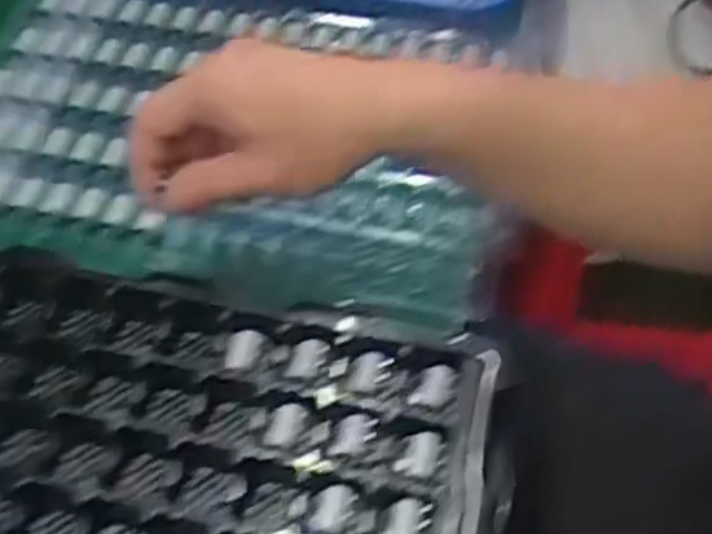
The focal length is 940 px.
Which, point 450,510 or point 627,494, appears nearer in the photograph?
point 450,510

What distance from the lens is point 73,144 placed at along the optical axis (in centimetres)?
58.2

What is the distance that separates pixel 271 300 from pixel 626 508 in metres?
0.234

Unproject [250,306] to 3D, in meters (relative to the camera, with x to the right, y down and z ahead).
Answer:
(-0.056, 0.021, 0.503)

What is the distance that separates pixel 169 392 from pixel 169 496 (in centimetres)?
6.5

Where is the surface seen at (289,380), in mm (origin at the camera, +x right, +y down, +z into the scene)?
(-34, 58, 476)

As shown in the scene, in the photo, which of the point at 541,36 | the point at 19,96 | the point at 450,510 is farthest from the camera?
the point at 541,36

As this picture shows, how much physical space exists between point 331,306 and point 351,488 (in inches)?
4.27

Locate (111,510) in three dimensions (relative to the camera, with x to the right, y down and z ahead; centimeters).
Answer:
(-11.3, 11.2, 43.1)

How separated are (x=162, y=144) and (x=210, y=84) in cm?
4.1

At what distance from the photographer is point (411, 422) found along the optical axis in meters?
0.460

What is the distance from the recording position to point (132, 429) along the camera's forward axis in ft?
1.519

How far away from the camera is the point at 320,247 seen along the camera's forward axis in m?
0.542

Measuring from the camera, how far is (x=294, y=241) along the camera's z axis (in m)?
0.542

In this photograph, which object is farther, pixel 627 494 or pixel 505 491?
pixel 627 494

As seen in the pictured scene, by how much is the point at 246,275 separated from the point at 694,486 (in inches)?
11.10

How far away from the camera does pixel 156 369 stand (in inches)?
18.80

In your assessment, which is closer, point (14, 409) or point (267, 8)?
point (14, 409)

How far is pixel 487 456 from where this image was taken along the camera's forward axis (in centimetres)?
44.5

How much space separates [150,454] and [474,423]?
0.536 ft

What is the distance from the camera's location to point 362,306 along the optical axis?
0.507 metres

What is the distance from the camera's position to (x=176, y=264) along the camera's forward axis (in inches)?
21.36

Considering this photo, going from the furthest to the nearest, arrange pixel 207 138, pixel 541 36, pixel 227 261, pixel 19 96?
pixel 541 36
pixel 19 96
pixel 227 261
pixel 207 138
